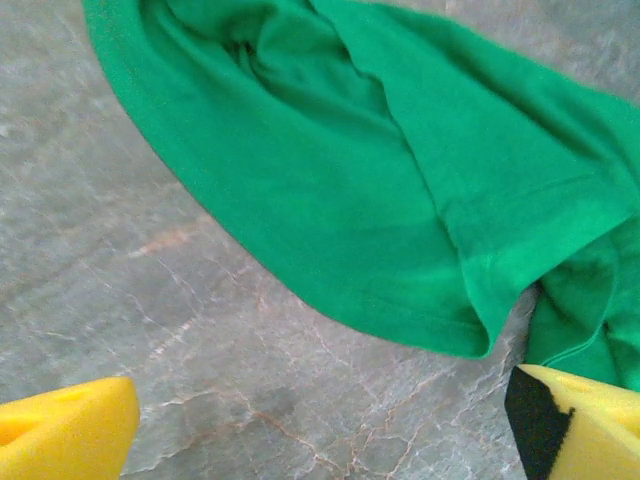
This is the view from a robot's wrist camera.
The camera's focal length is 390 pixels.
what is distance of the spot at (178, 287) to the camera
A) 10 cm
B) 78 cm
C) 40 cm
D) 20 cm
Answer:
D
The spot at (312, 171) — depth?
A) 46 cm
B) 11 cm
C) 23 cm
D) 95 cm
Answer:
C
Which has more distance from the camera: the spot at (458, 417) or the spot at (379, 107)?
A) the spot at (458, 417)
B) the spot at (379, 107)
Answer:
B
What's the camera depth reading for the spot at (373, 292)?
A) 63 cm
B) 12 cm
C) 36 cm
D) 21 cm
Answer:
D
